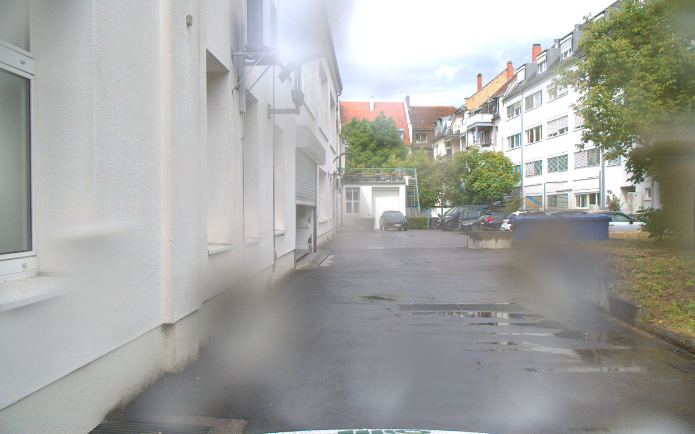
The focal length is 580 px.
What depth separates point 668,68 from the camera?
32.0ft

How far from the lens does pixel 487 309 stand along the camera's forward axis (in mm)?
9672

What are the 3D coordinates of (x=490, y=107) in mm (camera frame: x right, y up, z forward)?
(15887, 11681, 67667)

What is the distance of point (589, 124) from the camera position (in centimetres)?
1267

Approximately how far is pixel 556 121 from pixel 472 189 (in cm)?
1049

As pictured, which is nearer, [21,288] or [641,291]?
[21,288]

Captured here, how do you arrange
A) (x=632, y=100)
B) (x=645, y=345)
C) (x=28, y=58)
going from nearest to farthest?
(x=28, y=58) < (x=645, y=345) < (x=632, y=100)

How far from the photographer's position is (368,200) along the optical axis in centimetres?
5174

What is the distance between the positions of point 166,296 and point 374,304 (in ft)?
18.1

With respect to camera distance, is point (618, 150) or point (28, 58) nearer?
point (28, 58)

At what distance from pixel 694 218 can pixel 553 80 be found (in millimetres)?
3651

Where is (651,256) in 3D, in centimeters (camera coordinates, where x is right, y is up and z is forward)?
(522, -72, 1024)

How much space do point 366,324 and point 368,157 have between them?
71.6 meters

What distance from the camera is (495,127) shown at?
65.5m

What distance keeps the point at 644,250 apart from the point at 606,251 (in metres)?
1.04

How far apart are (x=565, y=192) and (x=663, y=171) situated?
133ft

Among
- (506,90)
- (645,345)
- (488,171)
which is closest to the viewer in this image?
(645,345)

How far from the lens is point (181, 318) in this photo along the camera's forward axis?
17.9 ft

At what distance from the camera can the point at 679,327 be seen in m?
7.51

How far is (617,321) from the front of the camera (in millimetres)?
8489

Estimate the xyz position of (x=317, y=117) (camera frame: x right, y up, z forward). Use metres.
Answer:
(-1.38, 3.57, 22.73)

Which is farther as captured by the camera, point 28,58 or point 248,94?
point 248,94

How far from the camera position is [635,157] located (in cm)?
1226
